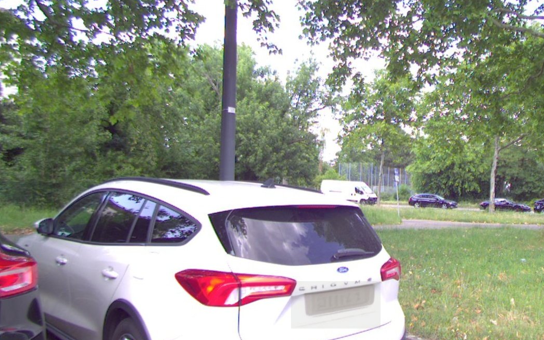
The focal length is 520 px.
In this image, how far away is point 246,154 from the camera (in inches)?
1066

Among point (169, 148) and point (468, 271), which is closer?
point (468, 271)

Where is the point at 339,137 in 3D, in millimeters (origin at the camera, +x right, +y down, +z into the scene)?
(6033, -2794, 46191)

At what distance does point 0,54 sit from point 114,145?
34.0 feet

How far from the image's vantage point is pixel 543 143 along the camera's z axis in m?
31.3

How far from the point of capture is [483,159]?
63503 mm

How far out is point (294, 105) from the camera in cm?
2870

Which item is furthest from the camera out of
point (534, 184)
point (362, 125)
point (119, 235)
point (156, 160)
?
point (534, 184)

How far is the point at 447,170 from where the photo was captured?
61382 mm

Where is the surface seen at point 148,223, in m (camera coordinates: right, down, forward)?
(-0.81, 0.34, 3.60)

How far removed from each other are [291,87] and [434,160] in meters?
39.4

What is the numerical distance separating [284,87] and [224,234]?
27.0 m

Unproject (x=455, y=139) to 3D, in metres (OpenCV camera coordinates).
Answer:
(12.55, -2.06, 34.18)

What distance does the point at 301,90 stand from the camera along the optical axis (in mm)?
27664

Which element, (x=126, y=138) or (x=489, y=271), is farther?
(x=126, y=138)

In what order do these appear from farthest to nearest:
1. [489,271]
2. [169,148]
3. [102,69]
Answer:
[169,148] → [102,69] → [489,271]

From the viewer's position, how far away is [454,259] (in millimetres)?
8863

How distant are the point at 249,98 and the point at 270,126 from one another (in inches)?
138

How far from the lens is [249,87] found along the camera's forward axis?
29.2 meters

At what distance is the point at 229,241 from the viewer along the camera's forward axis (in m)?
2.92

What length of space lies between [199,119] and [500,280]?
73.8 feet

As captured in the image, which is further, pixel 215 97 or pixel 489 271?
pixel 215 97

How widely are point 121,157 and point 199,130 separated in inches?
248
